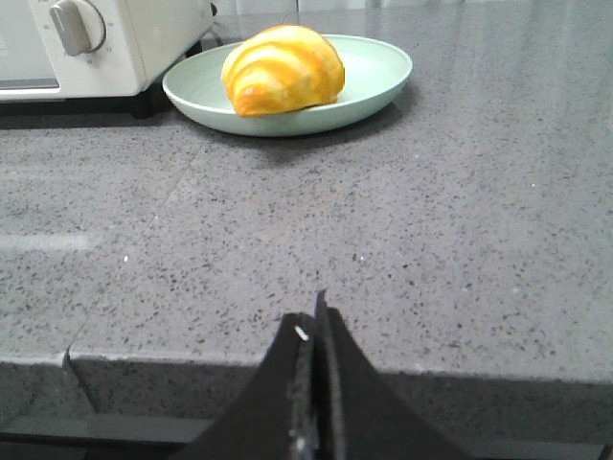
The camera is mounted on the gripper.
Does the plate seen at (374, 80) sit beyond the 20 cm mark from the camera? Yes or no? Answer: yes
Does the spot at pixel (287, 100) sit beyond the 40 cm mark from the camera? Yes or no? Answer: no
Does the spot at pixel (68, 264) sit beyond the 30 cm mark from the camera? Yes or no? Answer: no
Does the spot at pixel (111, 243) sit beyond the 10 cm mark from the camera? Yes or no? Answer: yes
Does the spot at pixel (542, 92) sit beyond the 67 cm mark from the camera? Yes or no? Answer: no
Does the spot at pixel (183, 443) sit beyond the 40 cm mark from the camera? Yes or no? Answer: no
